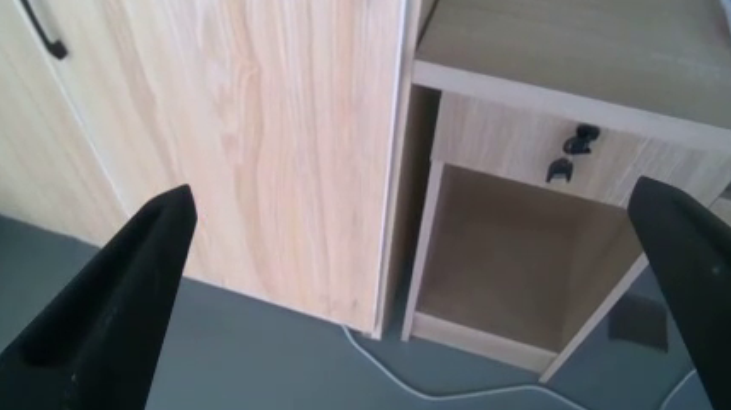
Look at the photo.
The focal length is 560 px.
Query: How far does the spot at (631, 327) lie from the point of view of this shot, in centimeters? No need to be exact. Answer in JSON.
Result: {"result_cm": 108}
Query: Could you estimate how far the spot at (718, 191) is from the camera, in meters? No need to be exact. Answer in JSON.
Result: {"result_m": 0.55}
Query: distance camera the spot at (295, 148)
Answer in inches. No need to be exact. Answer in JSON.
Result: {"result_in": 26}
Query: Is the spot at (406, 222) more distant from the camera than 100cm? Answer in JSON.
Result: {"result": false}
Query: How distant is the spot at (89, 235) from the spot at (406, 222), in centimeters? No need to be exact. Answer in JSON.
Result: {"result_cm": 59}
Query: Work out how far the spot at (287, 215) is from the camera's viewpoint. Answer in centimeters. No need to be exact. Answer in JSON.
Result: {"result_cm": 76}
